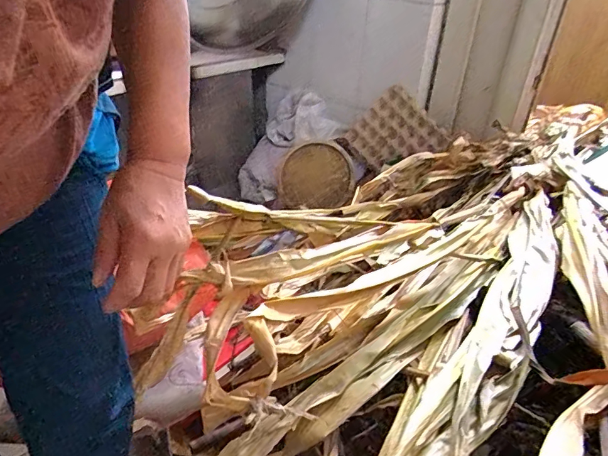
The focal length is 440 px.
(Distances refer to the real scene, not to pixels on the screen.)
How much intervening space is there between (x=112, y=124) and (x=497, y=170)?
109.9 centimetres

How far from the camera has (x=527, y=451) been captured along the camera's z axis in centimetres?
52.8

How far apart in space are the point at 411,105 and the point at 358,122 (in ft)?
0.661

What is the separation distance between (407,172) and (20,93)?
0.998m

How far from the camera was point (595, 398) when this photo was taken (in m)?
0.419

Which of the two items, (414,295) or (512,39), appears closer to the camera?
(414,295)

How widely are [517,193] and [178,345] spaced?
2.524ft

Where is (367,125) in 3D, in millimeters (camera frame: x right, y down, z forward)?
(237, -384, 1662)

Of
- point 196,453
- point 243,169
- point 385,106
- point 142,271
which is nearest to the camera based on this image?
point 142,271

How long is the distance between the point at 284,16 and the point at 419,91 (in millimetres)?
594

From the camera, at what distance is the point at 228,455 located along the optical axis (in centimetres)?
50.0

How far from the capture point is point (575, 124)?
1.450 meters

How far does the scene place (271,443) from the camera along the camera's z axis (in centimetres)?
50.9

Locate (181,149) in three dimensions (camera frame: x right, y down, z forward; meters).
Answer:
(-0.112, -0.072, 0.405)

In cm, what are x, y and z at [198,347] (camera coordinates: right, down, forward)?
(-19.8, 22.5, 83.4)

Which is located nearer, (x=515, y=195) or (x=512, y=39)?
(x=515, y=195)

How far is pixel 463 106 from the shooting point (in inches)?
62.10

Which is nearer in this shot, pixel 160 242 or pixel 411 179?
pixel 160 242

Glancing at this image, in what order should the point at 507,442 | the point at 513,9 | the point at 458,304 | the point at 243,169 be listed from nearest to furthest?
the point at 507,442 → the point at 458,304 → the point at 513,9 → the point at 243,169

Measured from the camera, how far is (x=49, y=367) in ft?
1.751

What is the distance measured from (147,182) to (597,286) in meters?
0.520

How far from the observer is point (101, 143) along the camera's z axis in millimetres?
476

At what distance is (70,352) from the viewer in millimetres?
537
